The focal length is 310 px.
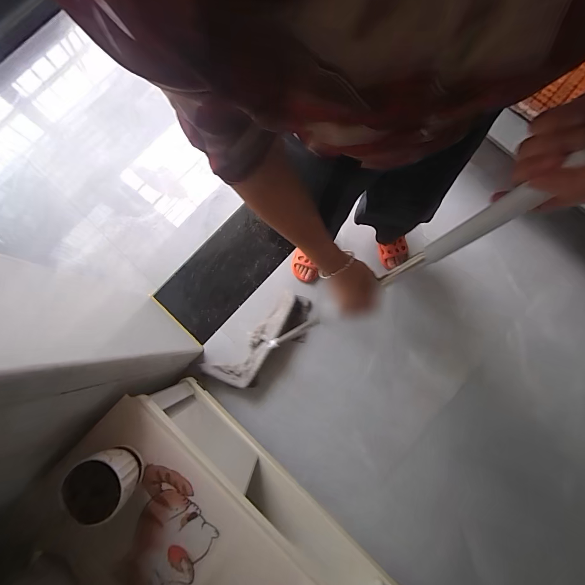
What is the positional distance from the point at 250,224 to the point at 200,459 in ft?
2.73

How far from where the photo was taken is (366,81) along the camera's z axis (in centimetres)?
19.7

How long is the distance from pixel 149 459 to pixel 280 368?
545 mm

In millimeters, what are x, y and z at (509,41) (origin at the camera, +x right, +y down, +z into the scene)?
(127, -146, 179)

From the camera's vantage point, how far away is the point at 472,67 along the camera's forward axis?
7.62 inches

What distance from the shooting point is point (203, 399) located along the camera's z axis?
3.348ft

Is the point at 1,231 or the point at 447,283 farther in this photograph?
the point at 1,231

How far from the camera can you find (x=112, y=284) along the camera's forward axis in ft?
3.77

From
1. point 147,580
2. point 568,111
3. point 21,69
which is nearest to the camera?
point 568,111

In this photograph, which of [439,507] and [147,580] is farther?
[439,507]

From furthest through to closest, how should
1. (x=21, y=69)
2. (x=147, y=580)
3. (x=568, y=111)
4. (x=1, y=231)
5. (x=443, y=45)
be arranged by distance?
(x=1, y=231) → (x=21, y=69) → (x=147, y=580) → (x=568, y=111) → (x=443, y=45)

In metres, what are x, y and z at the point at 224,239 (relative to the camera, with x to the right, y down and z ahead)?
(-0.269, -0.209, 1.217)

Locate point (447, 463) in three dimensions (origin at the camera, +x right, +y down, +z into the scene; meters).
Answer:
(0.583, 0.641, 1.154)

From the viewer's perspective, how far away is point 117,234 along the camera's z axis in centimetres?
120.1

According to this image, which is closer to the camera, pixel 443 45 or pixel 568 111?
pixel 443 45

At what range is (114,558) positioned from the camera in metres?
0.64

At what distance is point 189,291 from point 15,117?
5.154ft

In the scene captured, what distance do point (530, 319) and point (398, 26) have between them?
1309mm

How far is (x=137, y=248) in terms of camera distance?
1188 millimetres

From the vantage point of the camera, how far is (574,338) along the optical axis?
1.17m

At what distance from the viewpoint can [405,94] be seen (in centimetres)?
20.9

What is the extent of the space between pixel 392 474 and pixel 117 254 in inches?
51.35

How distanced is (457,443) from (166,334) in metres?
1.18
